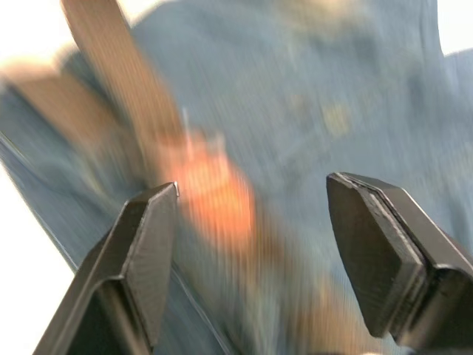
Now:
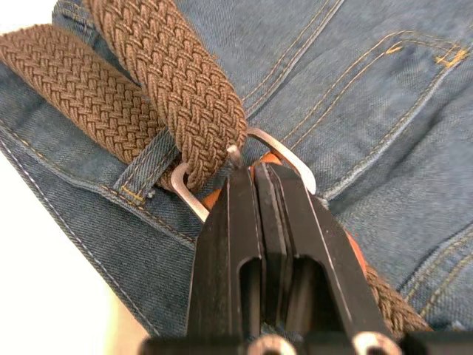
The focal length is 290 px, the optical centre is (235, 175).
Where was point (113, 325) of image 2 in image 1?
[53, 269]
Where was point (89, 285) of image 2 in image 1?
[38, 240]
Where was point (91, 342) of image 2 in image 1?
[33, 281]
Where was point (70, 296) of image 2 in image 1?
[21, 248]
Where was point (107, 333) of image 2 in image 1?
[47, 274]
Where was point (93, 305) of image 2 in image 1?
[39, 254]
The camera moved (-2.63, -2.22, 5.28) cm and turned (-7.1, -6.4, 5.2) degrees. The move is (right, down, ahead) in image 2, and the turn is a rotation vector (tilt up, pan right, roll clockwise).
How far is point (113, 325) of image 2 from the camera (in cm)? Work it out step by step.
In image 1: (53, 269)
Lens distortion: small
Without the rotation = (53, 269) rotated by (7.1, 6.4, -5.2) degrees = (107, 240)
Shift in y = 240 - 325 = -85 px
Pixels from centre = 240 - 175 = 65 px
Depth = (focal length * move down - pixels from centre * move ahead) / shift = (290 * (-2.22) - 65 * 5.28) / (-85) = (-643.8 - 343.2) / (-85) = -987 / (-85) = 11.6 cm
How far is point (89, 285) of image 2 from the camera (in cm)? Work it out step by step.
In image 1: (38, 240)
Lens distortion: small
Without the rotation = (38, 240) rotated by (7.1, 6.4, -5.2) degrees = (90, 215)
Shift in y = 215 - 285 = -70 px
Pixels from centre = 215 - 175 = 40 px
Depth = (focal length * move down - pixels from centre * move ahead) / shift = (290 * (-2.22) - 40 * 5.28) / (-70) = (-643.8 - 211.2) / (-70) = -855 / (-70) = 12.2 cm
